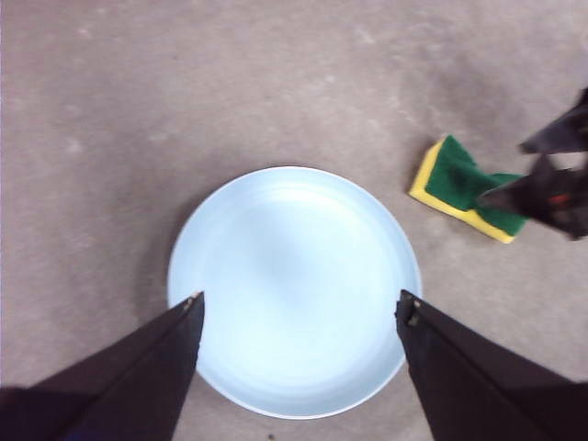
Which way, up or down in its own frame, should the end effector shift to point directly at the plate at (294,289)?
down
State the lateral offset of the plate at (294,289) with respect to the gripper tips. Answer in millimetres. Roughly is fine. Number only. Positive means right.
-6
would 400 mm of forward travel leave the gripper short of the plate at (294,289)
nope
